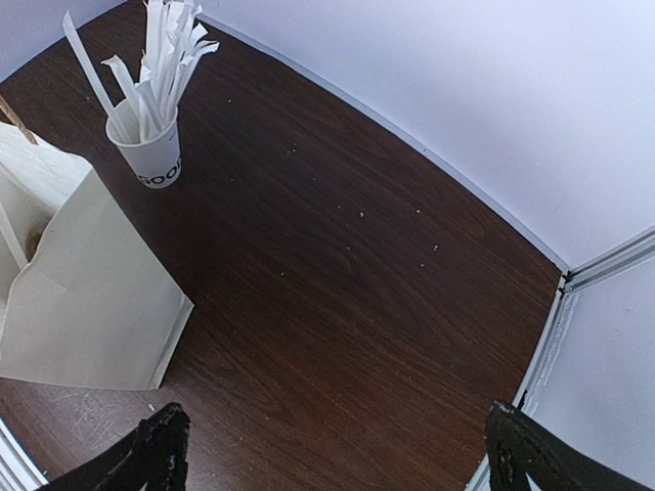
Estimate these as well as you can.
depth of the spot at (290, 285): 41.0 centimeters.
closer one (the spot at (340, 89), the spot at (491, 239)): The spot at (491, 239).
the spot at (264, 142) range from camera: 48.7 centimeters.
the spot at (532, 253) depth from viewpoint: 50.4 centimeters.
the spot at (432, 278) z distance from camera: 45.0 centimeters.
camera depth of the spot at (528, 405): 40.6 centimeters.
the spot at (491, 239)–the spot at (264, 142) distance: 37.2 centimeters.
